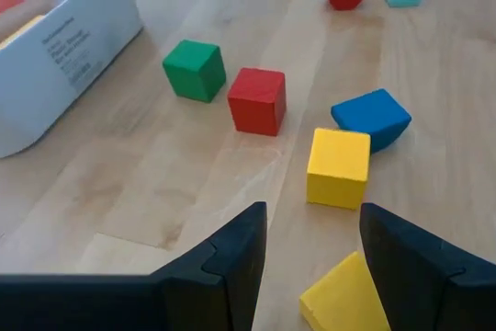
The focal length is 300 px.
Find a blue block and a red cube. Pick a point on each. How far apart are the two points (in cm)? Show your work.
Blue block: at (371, 116), depth ~ 17.6 cm
Red cube: at (257, 99), depth ~ 17.6 cm
Gap across the image ~ 6.8 cm
Depth gap = 17.6 - 17.6 = 0.0 cm
Total distance = sqrt(gap across the image**2 + depth gap**2) = sqrt(6.8**2 + 0.0**2) = 6.8 cm
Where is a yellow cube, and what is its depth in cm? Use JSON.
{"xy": [339, 167], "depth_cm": 14.7}
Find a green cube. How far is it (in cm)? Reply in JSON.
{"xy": [196, 68], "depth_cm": 19.7}
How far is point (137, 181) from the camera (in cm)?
18.3
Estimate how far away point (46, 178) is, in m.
0.187
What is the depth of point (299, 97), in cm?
21.9
